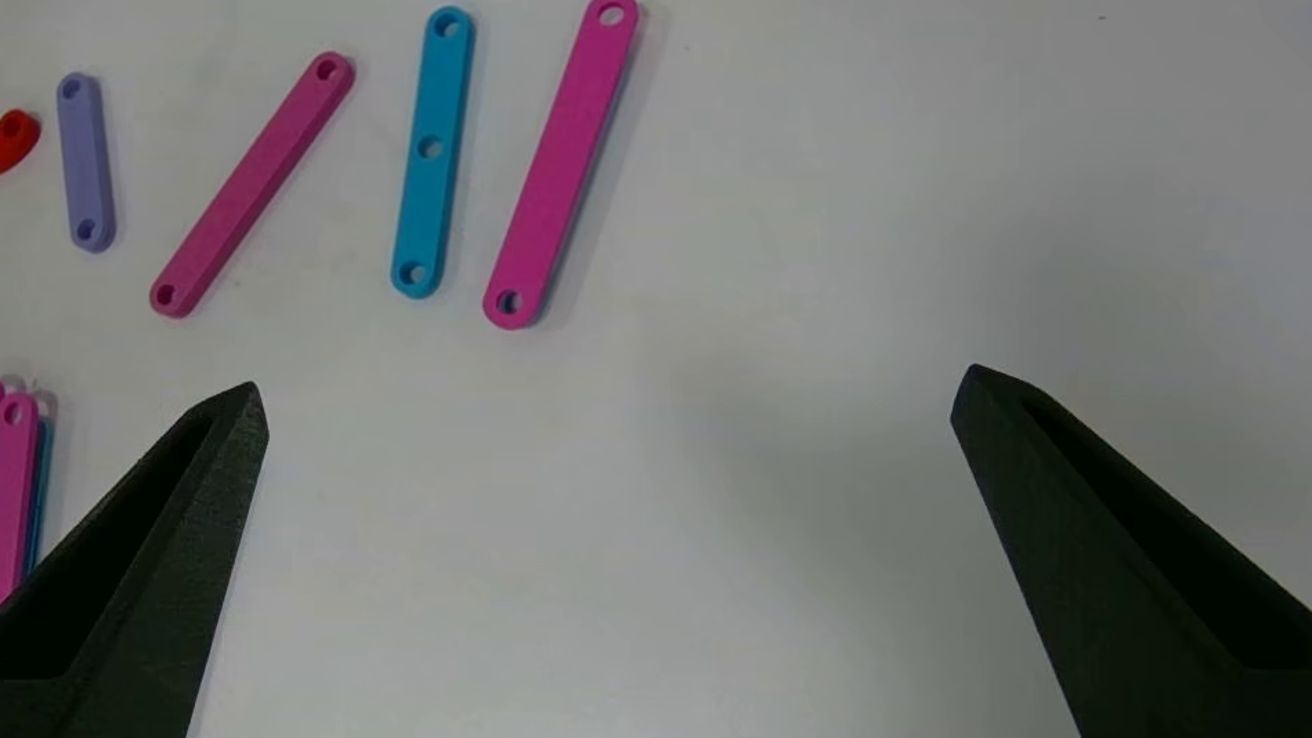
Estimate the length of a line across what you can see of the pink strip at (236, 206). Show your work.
Actual size ≈ 12.7 cm
Edges: (161, 312), (343, 57)
Size in the image = √((343 - 161)² + (312 - 57)²) = 313 px
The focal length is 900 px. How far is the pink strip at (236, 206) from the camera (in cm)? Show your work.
Distance from the camera = focal length × actual size / size in the image = 900 × 12.7 / 313 = 36.5 cm
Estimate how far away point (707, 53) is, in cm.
32.7
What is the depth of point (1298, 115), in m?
0.270
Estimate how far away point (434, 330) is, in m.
0.337
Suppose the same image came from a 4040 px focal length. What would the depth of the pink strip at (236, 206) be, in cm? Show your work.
Distance from the camera = focal length × actual size / size in the image = 4040 × 12.7 / 313 = 163.9 cm
